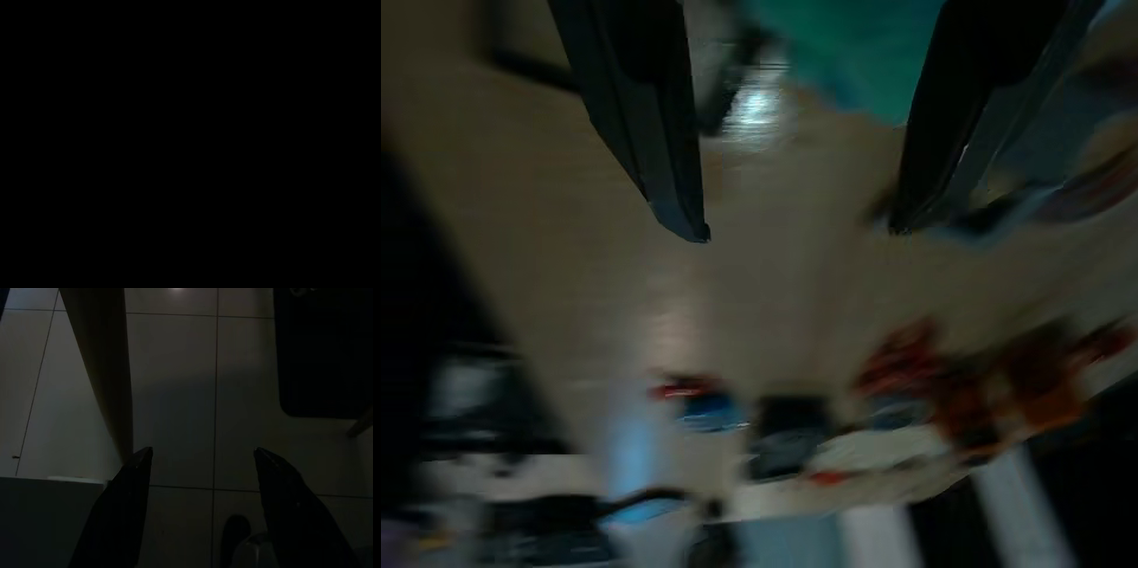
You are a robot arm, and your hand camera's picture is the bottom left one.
depth at the spot at pixel (57, 319) (cm)	86.5
proximity winner the spot at pixel (44, 381) vs the spot at pixel (207, 531)	spot at pixel (207, 531)
the spot at pixel (223, 345) distance from lens (cm)	82.2
the spot at pixel (127, 464) vs the spot at pixel (219, 311) nearer	spot at pixel (127, 464)
the spot at pixel (219, 311) → the spot at pixel (207, 531) length (cm)	75.5
